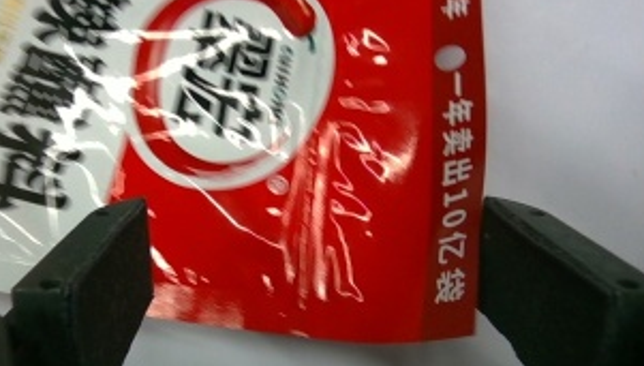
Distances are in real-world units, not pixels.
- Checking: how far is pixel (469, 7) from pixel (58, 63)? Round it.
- 13 centimetres or so.
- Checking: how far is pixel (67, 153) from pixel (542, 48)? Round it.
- 15 centimetres or so.
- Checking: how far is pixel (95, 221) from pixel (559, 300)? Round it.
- 8 centimetres or so.
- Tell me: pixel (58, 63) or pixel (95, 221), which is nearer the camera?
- Pixel (95, 221) is closer to the camera.
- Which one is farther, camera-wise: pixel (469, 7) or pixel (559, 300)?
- Looks like pixel (469, 7).
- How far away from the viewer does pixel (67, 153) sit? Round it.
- Roughly 13 centimetres.
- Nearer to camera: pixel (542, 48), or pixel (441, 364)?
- Looks like pixel (441, 364).
